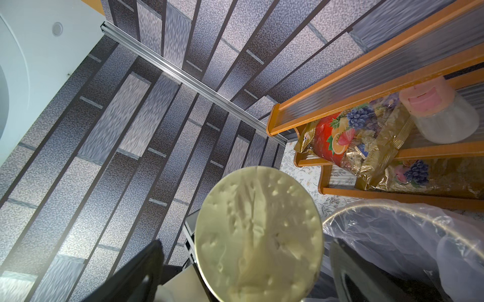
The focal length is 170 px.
end effector advance needed to reach the pink-lidded jar (cm):
17.9
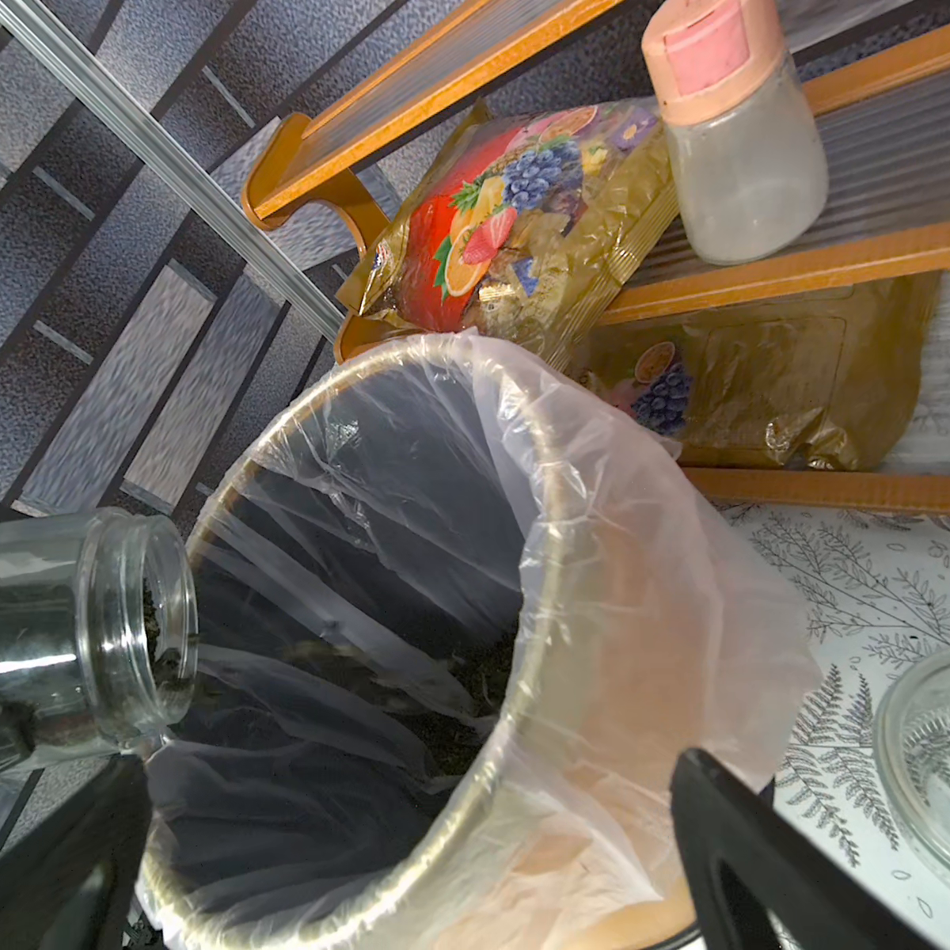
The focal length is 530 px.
end effector advance needed to reach the lid (cm):
20.6
